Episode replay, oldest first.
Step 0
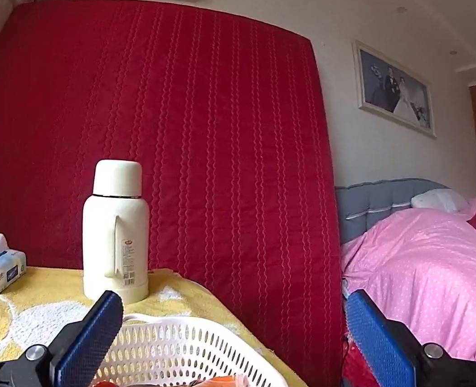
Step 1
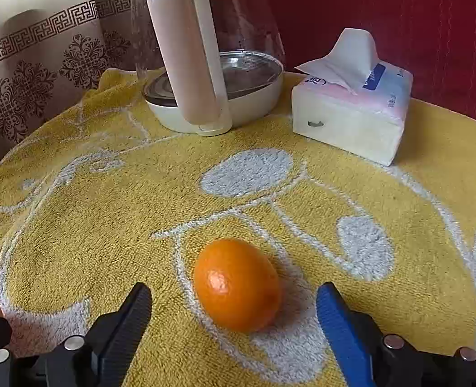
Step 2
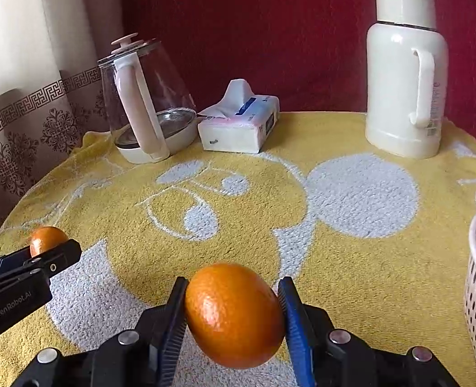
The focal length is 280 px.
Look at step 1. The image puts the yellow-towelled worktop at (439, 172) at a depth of 193 mm.
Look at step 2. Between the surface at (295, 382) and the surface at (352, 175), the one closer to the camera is the surface at (295, 382).
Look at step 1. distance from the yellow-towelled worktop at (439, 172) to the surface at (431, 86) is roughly 530 mm
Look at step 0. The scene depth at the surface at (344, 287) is 1216 mm.
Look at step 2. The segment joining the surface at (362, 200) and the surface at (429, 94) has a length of 161 mm.
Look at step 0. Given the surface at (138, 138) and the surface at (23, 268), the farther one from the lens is the surface at (138, 138).
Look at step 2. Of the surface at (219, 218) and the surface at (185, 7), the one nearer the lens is the surface at (219, 218).
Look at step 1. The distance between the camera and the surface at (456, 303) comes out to 111 mm.
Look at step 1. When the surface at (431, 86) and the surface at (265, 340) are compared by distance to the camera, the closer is the surface at (265, 340).
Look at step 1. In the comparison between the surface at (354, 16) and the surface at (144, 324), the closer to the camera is the surface at (144, 324).
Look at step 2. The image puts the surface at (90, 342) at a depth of 182 mm.
